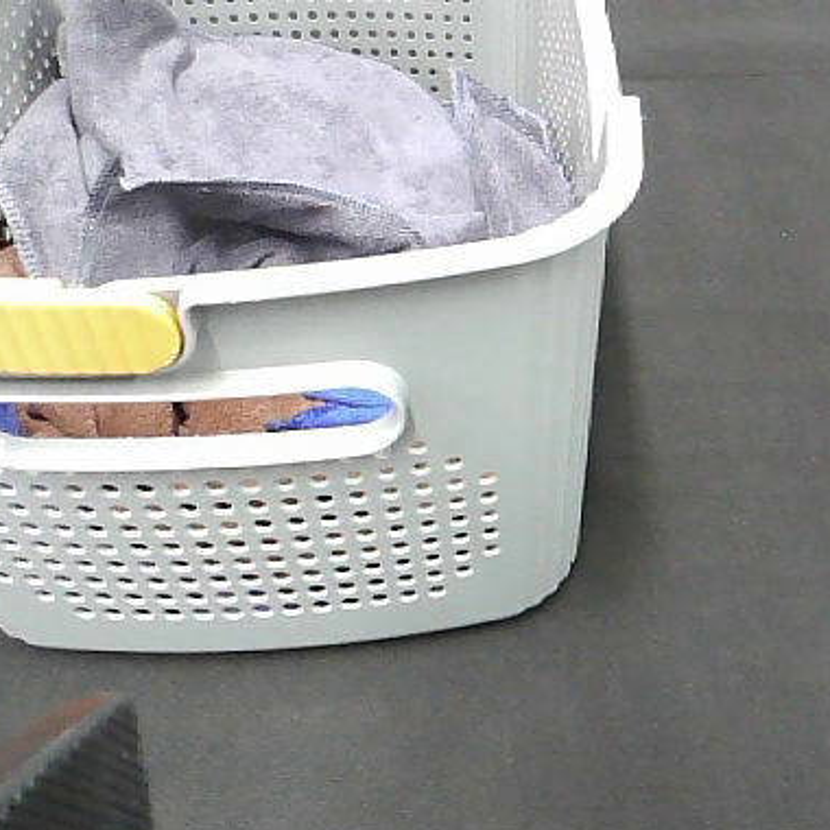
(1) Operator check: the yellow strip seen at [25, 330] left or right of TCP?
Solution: left
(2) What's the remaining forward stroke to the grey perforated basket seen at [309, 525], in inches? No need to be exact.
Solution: 8in
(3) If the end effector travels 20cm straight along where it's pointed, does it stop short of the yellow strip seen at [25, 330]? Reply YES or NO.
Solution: NO
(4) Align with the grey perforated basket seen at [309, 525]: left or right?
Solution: left
